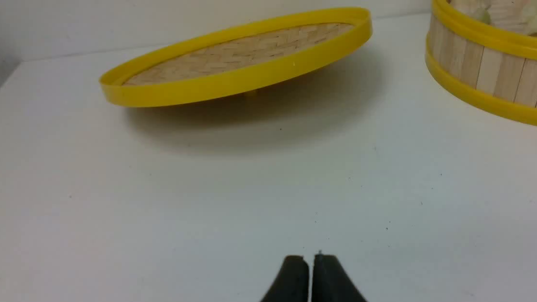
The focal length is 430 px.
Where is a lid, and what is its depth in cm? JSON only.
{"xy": [236, 60], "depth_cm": 45.6}
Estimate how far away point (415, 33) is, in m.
0.515
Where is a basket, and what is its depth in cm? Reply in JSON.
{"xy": [502, 72], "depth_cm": 35.5}
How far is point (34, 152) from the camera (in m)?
0.393
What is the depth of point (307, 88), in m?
0.440
